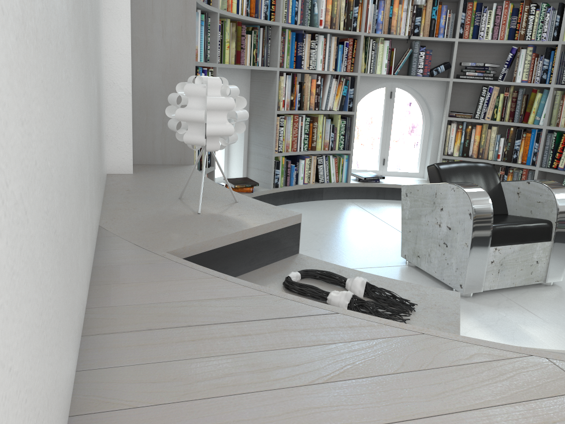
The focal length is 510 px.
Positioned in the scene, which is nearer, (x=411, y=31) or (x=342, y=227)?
(x=342, y=227)

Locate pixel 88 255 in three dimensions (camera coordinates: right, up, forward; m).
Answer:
(-0.49, -0.11, 1.30)

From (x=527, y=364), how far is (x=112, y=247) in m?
1.18

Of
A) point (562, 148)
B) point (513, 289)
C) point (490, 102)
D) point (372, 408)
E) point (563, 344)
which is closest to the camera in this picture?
point (372, 408)

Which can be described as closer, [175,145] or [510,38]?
[175,145]

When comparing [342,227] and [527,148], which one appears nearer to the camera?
[342,227]

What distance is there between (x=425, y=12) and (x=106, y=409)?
498 centimetres

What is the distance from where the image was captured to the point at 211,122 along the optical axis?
1945 mm

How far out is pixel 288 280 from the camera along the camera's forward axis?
1.78 m

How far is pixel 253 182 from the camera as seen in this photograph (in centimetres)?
467

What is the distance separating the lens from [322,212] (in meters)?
4.78

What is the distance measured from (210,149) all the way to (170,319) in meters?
0.98

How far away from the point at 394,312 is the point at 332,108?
3.69 metres

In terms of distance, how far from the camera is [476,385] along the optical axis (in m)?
0.99

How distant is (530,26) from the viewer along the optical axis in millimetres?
4692

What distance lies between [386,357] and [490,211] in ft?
7.12

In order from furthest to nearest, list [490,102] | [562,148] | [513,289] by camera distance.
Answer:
[490,102]
[562,148]
[513,289]

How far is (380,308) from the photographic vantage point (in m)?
1.65

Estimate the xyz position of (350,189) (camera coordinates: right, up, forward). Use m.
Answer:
(0.71, 0.23, 5.31)

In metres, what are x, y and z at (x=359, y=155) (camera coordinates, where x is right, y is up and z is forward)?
(4.80, 3.55, 31.79)

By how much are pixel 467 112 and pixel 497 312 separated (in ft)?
9.53

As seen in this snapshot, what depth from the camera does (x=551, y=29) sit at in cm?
460

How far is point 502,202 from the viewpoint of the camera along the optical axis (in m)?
3.54
